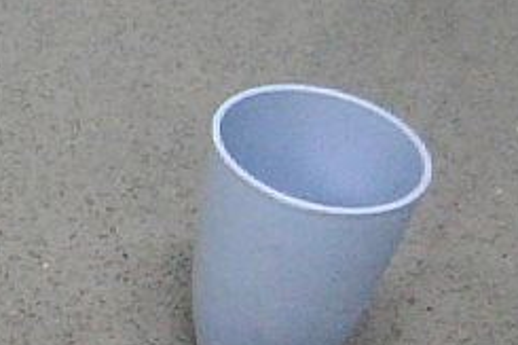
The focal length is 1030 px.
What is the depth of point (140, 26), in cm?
63.7
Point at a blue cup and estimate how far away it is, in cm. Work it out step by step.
Location: (303, 238)
Opposite edges: (199, 228), (392, 254)
Span in the image = sqrt((392 - 199)**2 + (254 - 228)**2) = 195 px
True span ~ 6.8 cm
Distance from the camera = focal length * true span / span in the image = 1030 * 6.8 / 195 = 35.9 cm
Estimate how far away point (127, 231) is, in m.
0.48
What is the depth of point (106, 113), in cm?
55.9
